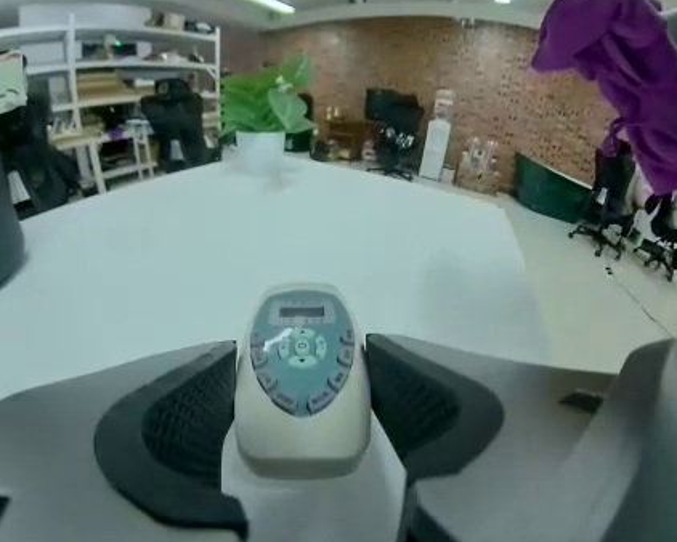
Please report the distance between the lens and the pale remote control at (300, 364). 3.4 inches
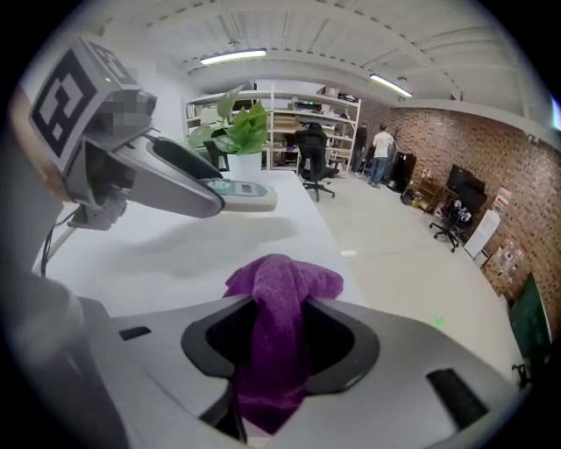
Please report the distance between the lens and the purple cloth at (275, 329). 3.1 inches
